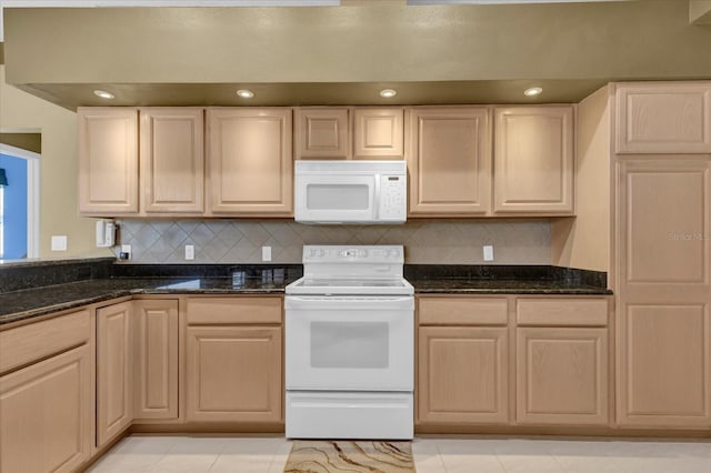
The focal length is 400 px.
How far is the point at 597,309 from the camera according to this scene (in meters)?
2.27

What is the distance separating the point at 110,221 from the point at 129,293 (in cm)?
101

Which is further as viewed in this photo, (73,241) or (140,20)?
(73,241)

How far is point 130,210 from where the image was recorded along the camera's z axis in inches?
104

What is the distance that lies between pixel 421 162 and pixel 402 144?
0.17m

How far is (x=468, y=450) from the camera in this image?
223 cm

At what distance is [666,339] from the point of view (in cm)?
224

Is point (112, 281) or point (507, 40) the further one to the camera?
point (112, 281)

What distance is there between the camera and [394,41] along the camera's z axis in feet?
7.34

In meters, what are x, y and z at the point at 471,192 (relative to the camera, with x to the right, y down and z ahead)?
(0.75, -0.28, 2.61)

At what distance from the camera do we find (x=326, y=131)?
2.63 m

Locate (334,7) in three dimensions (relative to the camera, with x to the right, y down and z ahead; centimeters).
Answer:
(-11, -126, 221)

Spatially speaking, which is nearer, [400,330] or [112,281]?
[400,330]

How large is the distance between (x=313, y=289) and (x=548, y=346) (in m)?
1.37

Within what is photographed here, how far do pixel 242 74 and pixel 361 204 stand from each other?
1.03m

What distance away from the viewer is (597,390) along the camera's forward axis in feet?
7.45

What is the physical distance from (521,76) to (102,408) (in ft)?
9.20

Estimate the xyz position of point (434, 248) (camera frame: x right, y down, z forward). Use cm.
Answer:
(58, 9, 296)

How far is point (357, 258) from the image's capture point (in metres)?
2.85

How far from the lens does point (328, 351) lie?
90.4 inches

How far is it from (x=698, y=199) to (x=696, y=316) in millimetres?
651
